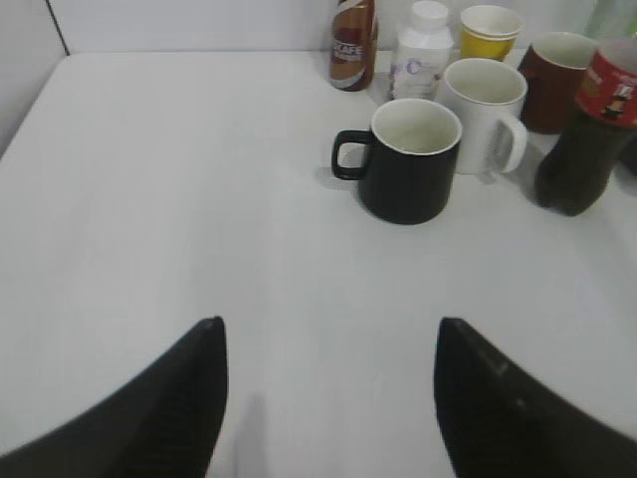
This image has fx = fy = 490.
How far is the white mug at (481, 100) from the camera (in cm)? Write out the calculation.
Real size ~ 11.5 cm
Edge pixels: (481, 59), (481, 172)
Size in the image = 172 - 59 = 113 px
Distance = focal length * real size / size in the image = 490 * 11.5 / 113 = 49.9 cm
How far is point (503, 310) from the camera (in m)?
0.40
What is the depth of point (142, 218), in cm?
45.8
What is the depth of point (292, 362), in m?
0.36
